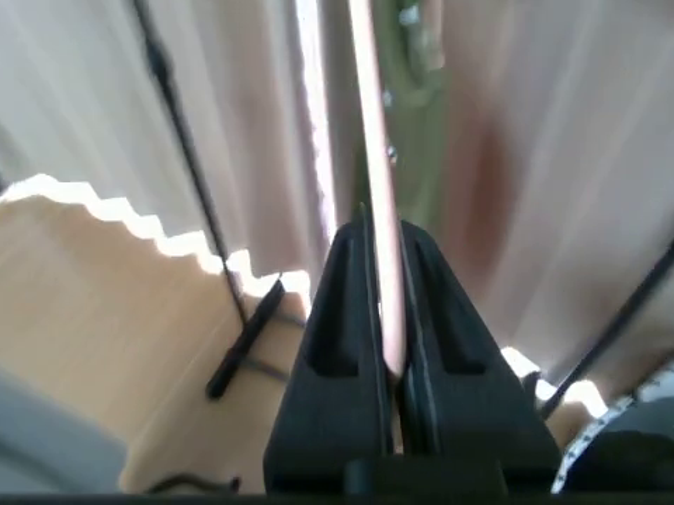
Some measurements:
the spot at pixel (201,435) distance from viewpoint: 112.0 centimeters
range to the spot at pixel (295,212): 105.8 centimeters
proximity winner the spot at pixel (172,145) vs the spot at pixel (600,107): the spot at pixel (600,107)
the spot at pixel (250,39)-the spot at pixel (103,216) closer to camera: the spot at pixel (250,39)
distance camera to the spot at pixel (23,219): 157.8 centimeters
